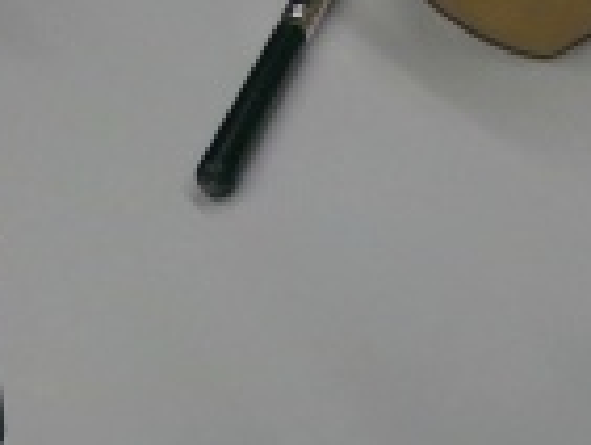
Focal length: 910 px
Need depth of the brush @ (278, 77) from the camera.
289 millimetres
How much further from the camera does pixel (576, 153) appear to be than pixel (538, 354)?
49 millimetres
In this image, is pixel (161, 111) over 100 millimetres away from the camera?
yes
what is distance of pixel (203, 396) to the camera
218 millimetres
